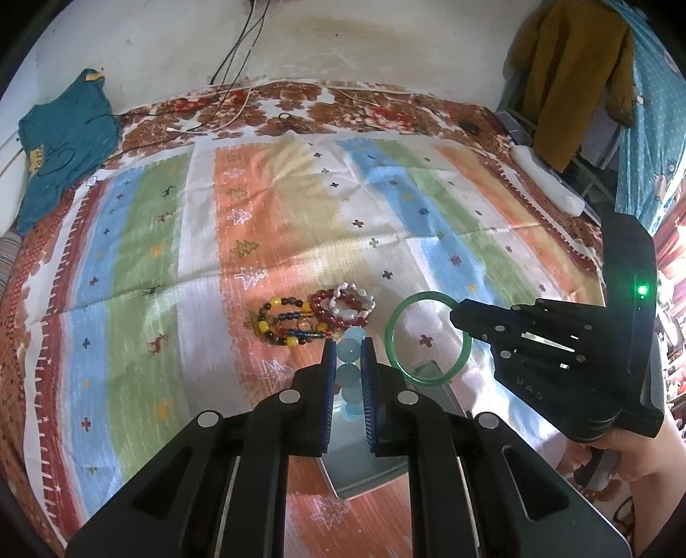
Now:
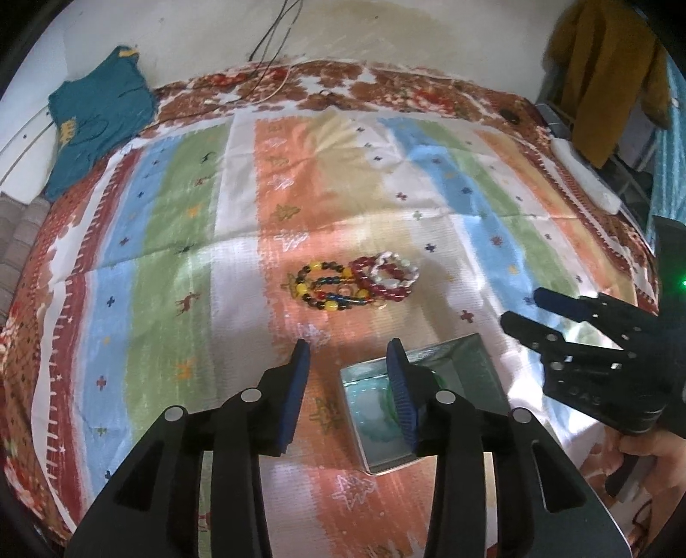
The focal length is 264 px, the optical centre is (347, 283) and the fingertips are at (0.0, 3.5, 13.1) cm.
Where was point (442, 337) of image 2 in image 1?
[402, 363]
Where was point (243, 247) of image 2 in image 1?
[206, 287]
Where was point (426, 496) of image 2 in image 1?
[401, 512]
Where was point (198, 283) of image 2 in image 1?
[166, 325]
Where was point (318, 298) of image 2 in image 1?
[280, 334]
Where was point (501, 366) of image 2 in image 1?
[463, 387]
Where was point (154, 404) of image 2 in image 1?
[138, 443]
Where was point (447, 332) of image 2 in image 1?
[406, 358]
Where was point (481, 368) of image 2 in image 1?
[442, 393]
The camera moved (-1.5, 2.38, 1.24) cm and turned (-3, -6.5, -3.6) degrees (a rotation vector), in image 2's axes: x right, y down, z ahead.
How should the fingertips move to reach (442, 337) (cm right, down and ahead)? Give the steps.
In image 1: (402, 363)
Lens distortion: small
Corrected for the turn = (402, 363) rotated by (3, 6.5, 3.6) degrees = (428, 355)
Disparity in y = 355 - 337 = 18 px
Pixels from centre = 355 - 283 = 72 px
Depth = (focal length * move down - pixels from centre * move ahead) / disparity = (264 * 2.38 - 72 * 1.24) / 18 = (628.32 - 89.28) / 18 = 539.04 / 18 = 29.9 cm
Right of the camera ≈ 11.4 cm
Down from the camera ≈ 6.5 cm
From the fingertips = (right, down, depth) - fingertips = (11.4, 6.5, 29.9) - (0.0, 3.5, 13.1) = (11.4, 3.0, 16.8) cm
Between the fingers? no
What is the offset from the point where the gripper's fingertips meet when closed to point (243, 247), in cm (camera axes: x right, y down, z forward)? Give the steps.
In image 1: (206, 287)
Lens distortion: too large to triangulate
Depth ≈ 31.0 cm
Right of the camera ≈ -13.1 cm
Down from the camera ≈ -4.5 cm
From the fingertips = (right, down, depth) - fingertips = (-13.1, -4.5, 31.0) - (0.0, 3.5, 13.1) = (-13.1, -8.0, 17.9) cm
Between the fingers? no
